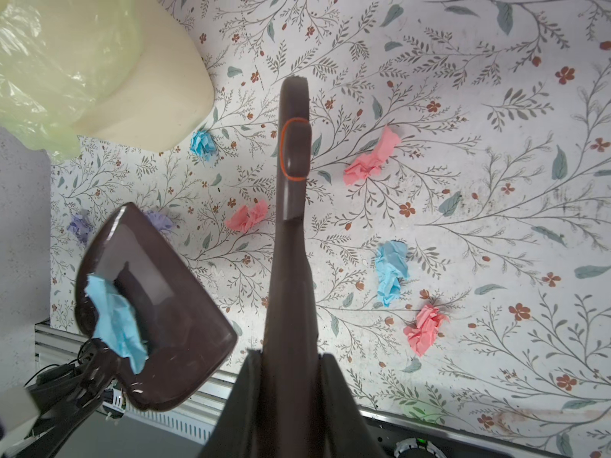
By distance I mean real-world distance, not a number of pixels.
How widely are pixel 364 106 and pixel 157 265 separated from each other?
321mm

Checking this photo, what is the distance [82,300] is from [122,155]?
15.60 inches

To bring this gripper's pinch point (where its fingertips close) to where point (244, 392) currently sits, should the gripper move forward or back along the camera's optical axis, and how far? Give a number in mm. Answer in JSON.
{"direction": "back", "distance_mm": 23}

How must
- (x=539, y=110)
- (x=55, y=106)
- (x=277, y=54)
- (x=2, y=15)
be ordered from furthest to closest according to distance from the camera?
(x=277, y=54)
(x=539, y=110)
(x=55, y=106)
(x=2, y=15)

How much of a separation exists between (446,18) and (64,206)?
0.851 metres

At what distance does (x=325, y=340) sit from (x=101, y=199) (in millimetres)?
566

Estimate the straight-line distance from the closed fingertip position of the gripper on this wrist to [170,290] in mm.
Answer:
173

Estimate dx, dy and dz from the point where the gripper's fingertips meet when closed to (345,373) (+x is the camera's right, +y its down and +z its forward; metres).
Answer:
(0.062, 0.146, 0.282)

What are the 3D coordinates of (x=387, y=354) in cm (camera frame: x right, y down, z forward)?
(10.9, 15.9, 35.9)

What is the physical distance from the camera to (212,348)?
0.218 metres

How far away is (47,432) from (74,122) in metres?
0.292

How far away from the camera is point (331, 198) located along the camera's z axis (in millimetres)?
381

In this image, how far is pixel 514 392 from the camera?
0.313m

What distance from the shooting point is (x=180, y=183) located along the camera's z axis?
47.7 cm

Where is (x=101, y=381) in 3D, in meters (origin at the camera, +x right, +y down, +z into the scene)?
(-0.216, 0.150, 0.261)

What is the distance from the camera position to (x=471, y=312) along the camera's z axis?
1.068 ft

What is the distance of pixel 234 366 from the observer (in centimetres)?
44.0

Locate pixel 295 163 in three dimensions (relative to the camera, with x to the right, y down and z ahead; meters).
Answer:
(-0.005, -0.027, 0.111)

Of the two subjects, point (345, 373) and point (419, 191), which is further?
point (345, 373)

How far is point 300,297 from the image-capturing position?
0.317 ft

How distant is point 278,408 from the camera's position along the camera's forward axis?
0.071 m

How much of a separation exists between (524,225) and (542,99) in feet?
0.439

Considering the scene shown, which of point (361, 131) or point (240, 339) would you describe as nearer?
point (361, 131)

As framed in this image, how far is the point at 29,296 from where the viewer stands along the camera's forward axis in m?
0.641

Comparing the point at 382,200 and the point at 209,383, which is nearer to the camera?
the point at 382,200

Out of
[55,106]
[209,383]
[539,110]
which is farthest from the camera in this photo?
[209,383]

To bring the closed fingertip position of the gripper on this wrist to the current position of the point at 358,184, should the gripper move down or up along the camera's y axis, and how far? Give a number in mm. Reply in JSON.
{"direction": "up", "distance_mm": 107}
